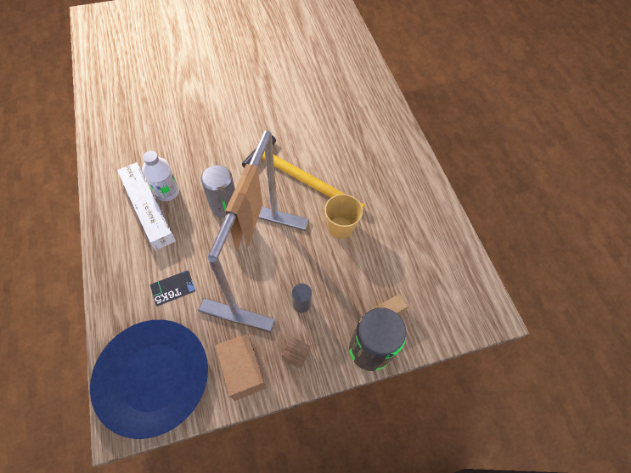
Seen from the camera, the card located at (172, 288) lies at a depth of 35.8 in.
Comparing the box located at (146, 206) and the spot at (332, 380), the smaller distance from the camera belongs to the spot at (332, 380).
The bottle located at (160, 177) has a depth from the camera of 36.7 in.
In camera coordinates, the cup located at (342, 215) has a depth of 39.3 in.
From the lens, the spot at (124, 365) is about 32.5 in away.
